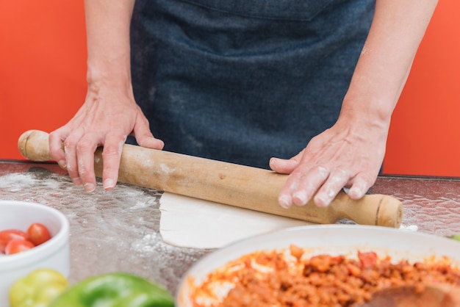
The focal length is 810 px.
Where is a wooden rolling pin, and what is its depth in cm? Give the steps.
Pixel: (226, 183)
Edge pixels: (18, 142), (400, 218)
Size in the image = sqrt((400 - 18)**2 + (218 - 142)**2) = 389 px
Actual size ~ 43.4 cm
Depth = focal length * actual size / size in the image = 810 * 43.4 / 389 = 90.4 cm
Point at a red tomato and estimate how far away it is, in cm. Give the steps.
Pixel: (18, 246)
Edge pixels: (5, 248), (33, 244)
Size in the image = sqrt((33 - 5)**2 + (248 - 244)**2) = 28 px
Actual size ~ 2.5 cm
Depth = focal length * actual size / size in the image = 810 * 2.5 / 28 = 72.3 cm
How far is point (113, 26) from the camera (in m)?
1.055
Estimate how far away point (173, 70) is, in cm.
109.5
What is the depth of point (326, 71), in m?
1.087
